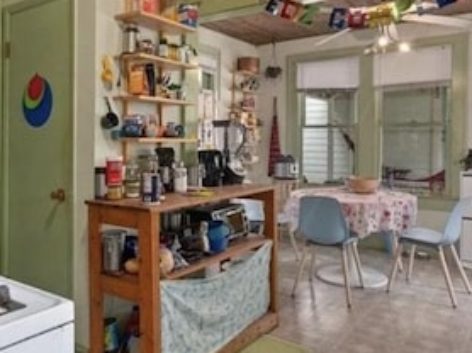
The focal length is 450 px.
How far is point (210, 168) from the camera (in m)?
2.898
